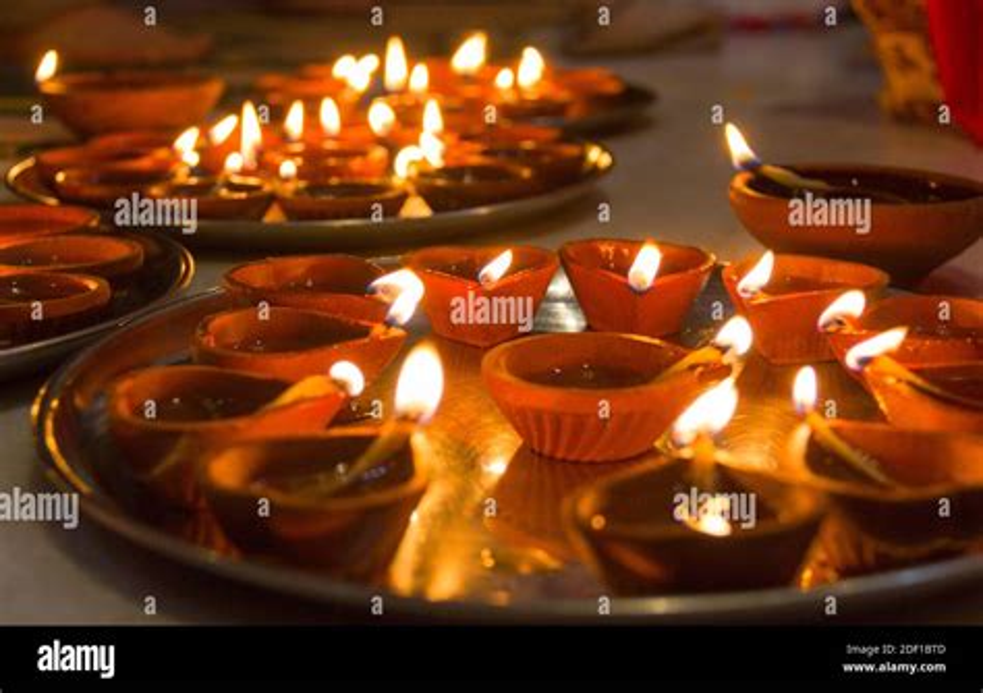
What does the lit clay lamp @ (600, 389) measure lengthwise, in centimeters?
7.2 cm.
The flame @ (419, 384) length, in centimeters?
2.1 cm.
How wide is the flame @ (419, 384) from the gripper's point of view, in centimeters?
1.3 cm.
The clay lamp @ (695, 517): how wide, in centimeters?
6.4 cm.
